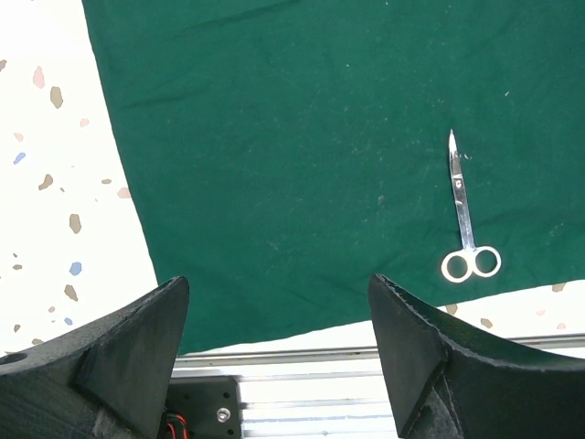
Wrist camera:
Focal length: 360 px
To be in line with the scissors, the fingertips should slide 16 cm to the right.
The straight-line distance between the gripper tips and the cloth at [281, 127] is 20 cm.
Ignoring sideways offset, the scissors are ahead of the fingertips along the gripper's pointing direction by 11 cm.
